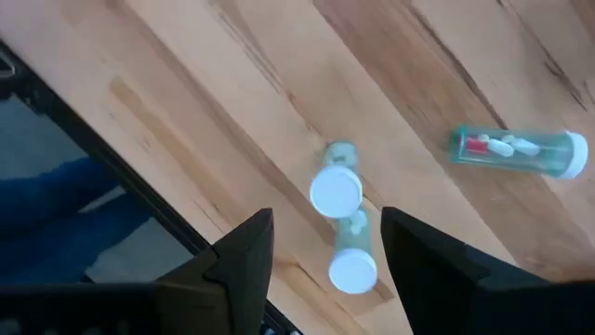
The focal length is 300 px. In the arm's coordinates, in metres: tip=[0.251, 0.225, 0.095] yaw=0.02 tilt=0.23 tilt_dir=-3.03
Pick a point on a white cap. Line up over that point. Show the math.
White cap: at (336, 187)
Going straight down, the gripper lands at: (344, 175)
Gap right in the picture: about -0.003 m
Gap up in the picture: about -0.006 m
Picture right, in the arm's axes = (cos(yaw), sin(yaw)) = (cos(0.02), sin(0.02)) = (1.000, 0.020)
Picture up, in the arm's axes = (-sin(yaw), cos(yaw)) = (-0.020, 1.000)
Move = gap right * picture right + gap up * picture up = -0.003 * (1.000, 0.020) + (-0.006) * (-0.020, 1.000) = (-0.003, -0.006) m
Goal = tip + move = (0.251, 0.225) + (-0.003, -0.006) = (0.248, 0.219) m
Length of the move = sqrt((-0.003)^2 + (-0.006)^2) = 0.007 m
Lined up before moving (within 0.02 m)? 0.007 < 0.02, so yes
